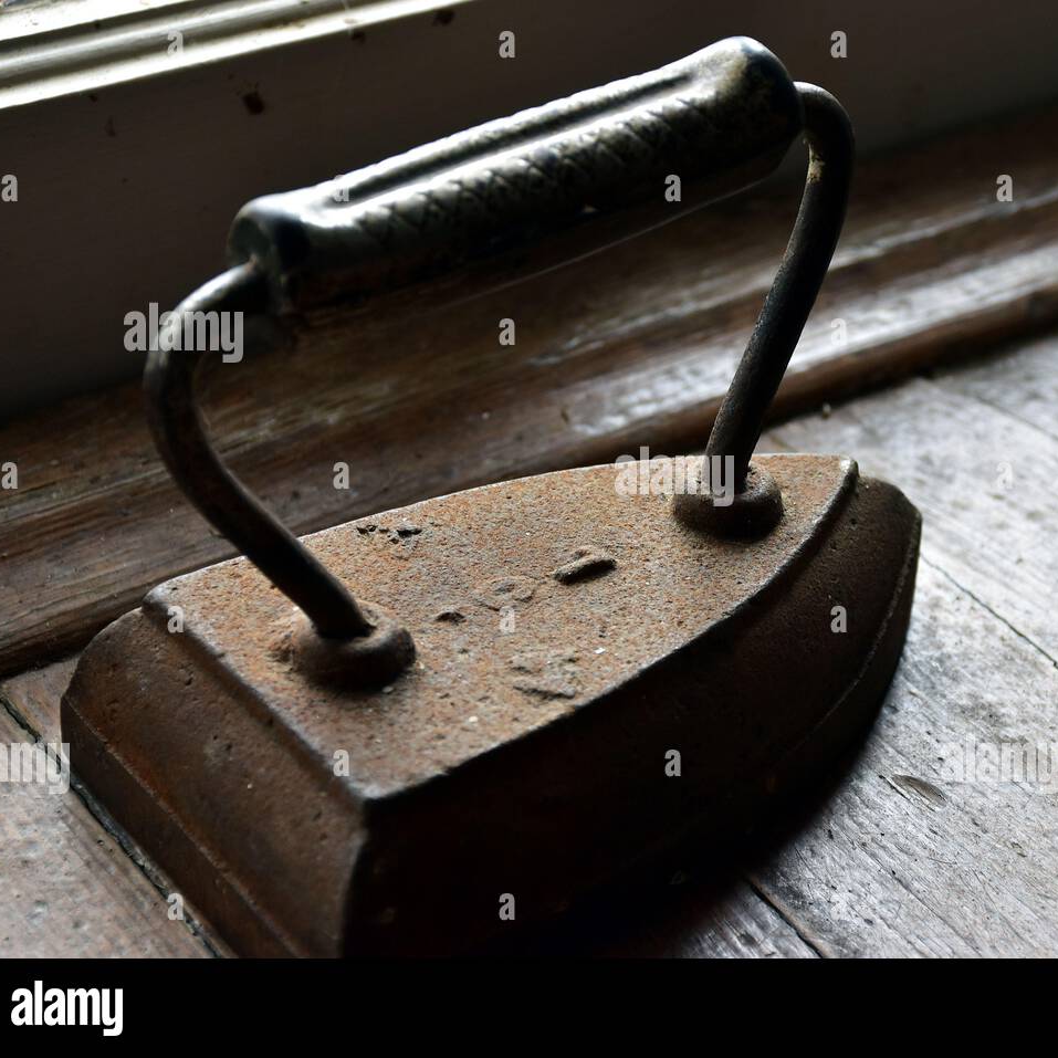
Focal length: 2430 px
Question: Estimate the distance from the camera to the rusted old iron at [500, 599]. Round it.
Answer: 43 centimeters

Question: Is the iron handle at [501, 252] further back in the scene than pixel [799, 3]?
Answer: no

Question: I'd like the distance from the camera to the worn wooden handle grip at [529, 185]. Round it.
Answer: 39 centimeters

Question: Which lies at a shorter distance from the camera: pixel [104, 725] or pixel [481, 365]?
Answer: pixel [104, 725]

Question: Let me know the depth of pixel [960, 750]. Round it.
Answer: 46 centimeters

